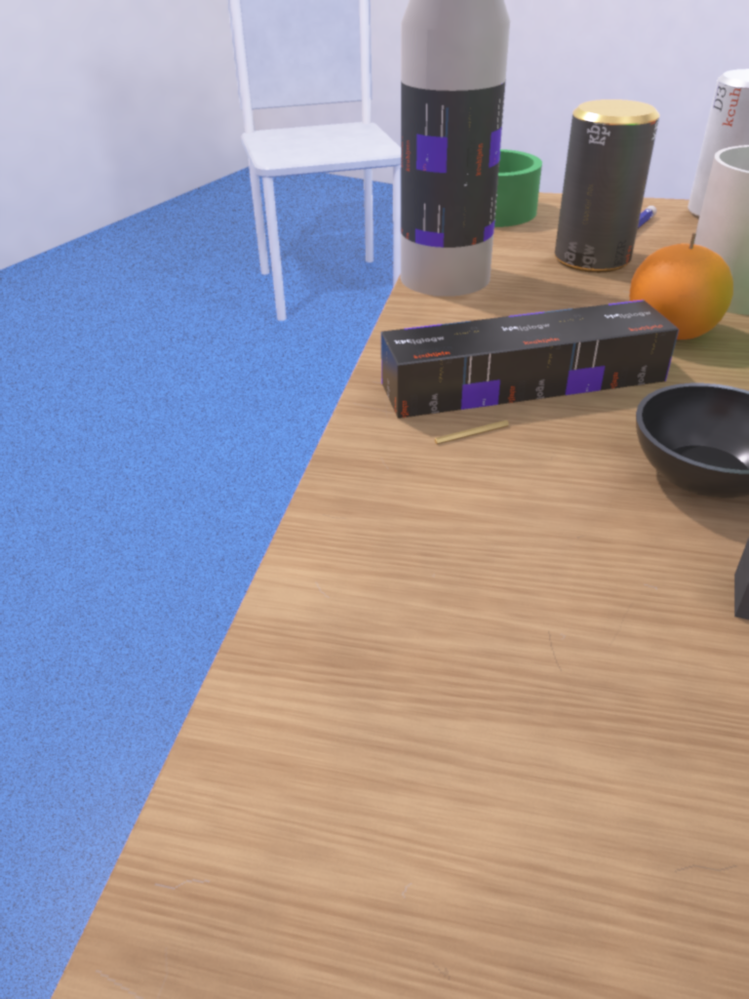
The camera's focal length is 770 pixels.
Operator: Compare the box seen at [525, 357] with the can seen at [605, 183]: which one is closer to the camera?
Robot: box
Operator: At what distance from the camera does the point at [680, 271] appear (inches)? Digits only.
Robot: 20.3
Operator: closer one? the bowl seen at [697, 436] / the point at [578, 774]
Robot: point at [578, 774]
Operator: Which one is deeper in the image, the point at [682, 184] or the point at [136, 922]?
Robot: point at [682, 184]
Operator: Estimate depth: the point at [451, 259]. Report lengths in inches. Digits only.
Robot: 23.8
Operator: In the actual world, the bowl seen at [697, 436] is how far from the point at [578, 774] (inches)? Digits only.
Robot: 9.4
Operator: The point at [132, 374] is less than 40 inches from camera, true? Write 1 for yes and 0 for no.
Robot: 0
